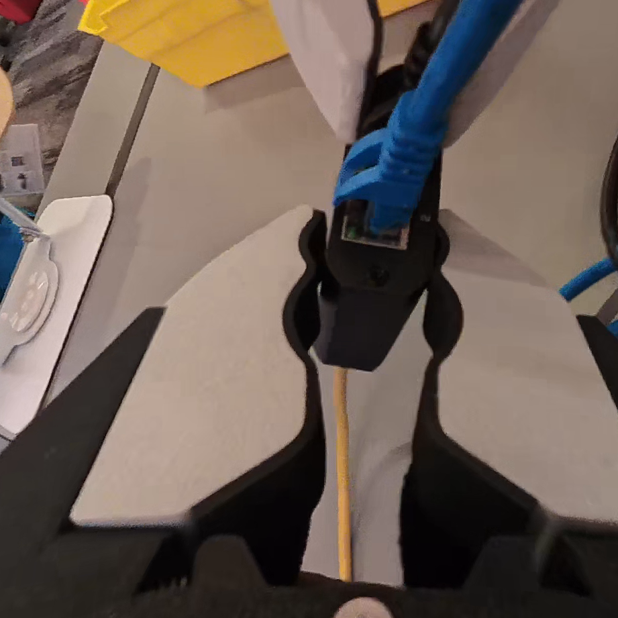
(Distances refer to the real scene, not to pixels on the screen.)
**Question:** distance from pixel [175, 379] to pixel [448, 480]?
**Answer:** Approx. 42 mm

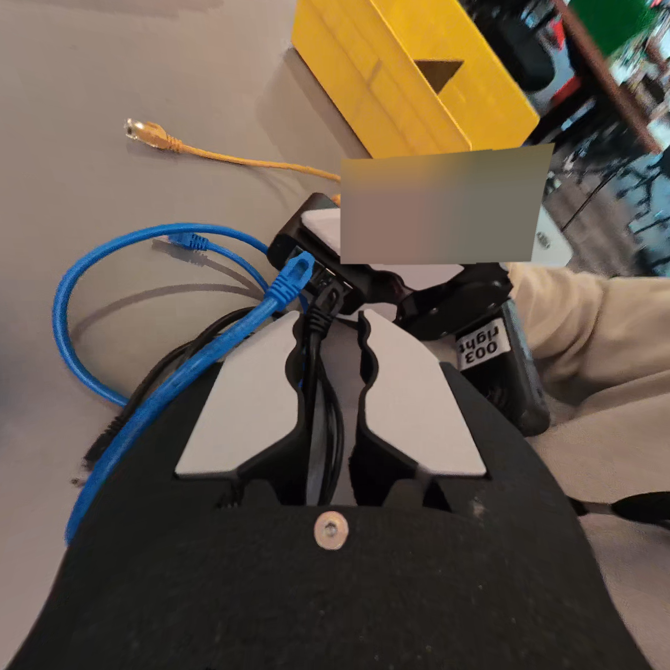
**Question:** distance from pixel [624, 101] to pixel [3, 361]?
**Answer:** Approx. 1816 mm

